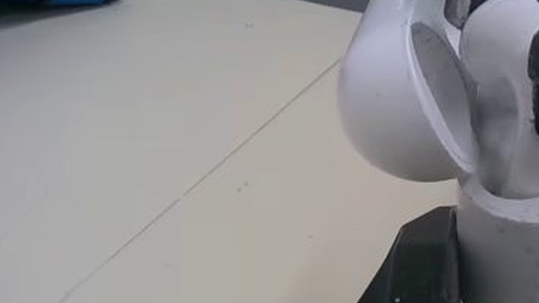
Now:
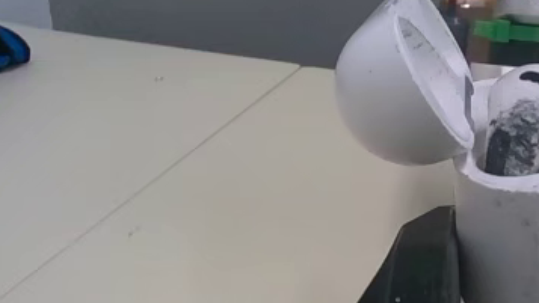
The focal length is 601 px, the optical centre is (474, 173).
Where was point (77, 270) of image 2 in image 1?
[176, 187]
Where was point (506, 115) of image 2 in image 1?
moved
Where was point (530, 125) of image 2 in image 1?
moved
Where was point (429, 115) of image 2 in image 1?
moved
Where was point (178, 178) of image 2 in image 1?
[263, 109]
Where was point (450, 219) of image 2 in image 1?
on the gripper
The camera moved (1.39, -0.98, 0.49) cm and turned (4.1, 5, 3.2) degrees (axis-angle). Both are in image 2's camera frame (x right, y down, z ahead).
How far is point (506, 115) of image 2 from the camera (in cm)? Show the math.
Same point in image 1: it moved, so can't triangulate
Depth ≈ 7.9 cm
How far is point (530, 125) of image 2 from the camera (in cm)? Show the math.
Same point in image 1: it moved, so can't triangulate
Depth ≈ 7.8 cm
